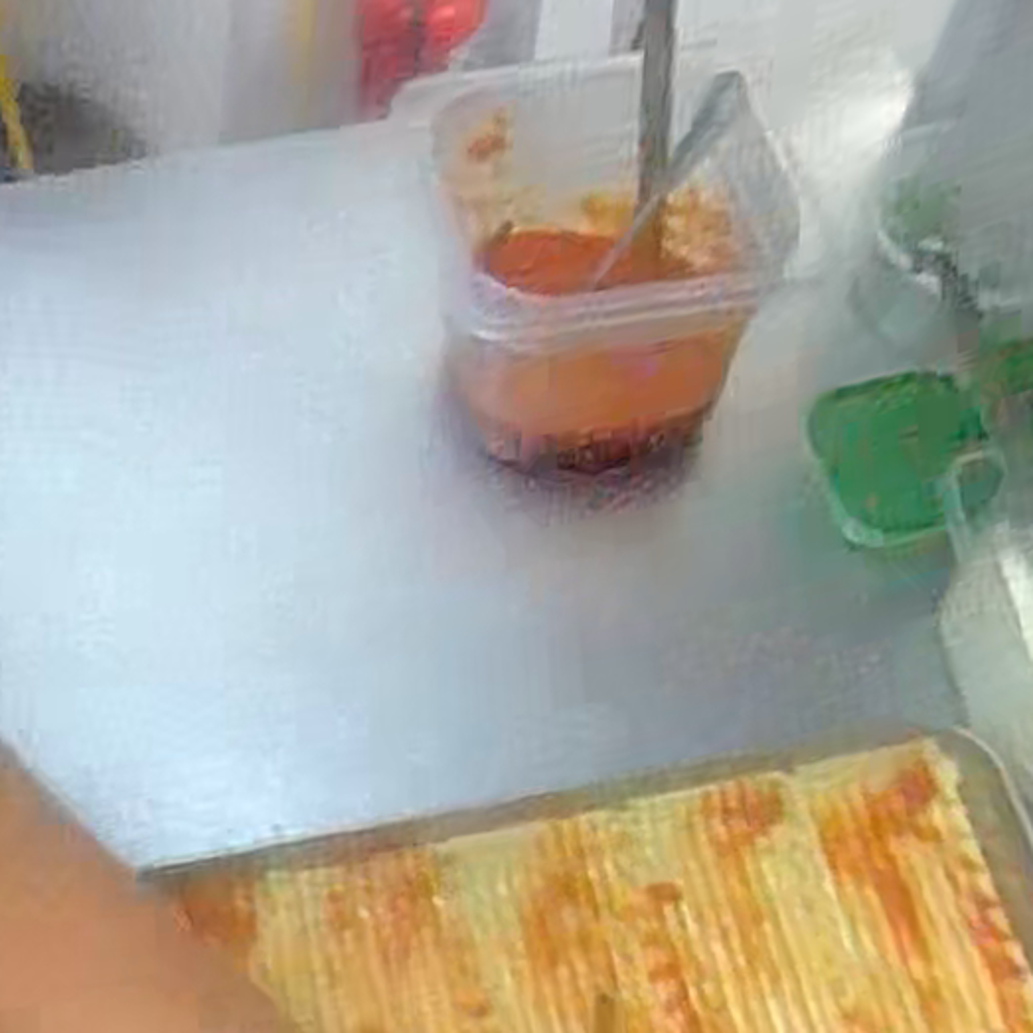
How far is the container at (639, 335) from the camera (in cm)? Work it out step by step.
Edge pixels: (609, 63), (609, 470)
True size ≈ 20.1 cm
Size in the image = 470 - 63 = 407 px
Focal length ≈ 1420 px
Depth = focal length · true size / size in the image = 1420 · 20.1 / 407 = 70.1 cm
